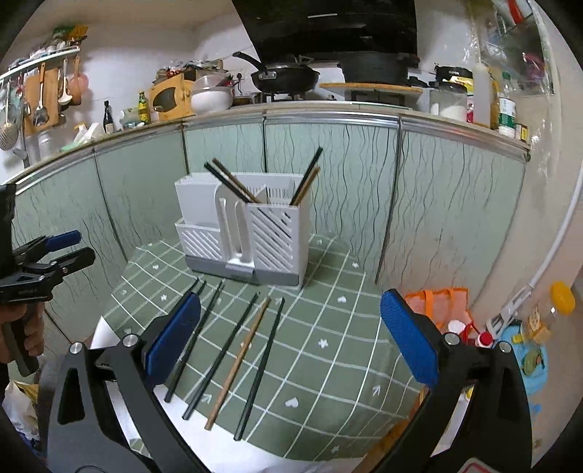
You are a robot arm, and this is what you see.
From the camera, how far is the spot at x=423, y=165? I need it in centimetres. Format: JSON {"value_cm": 53.2}
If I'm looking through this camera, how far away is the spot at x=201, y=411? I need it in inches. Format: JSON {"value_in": 7.7}
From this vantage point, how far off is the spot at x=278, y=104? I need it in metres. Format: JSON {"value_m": 0.669}
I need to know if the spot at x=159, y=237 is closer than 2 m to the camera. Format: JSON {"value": true}
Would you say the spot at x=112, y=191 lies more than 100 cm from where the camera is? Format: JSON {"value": false}
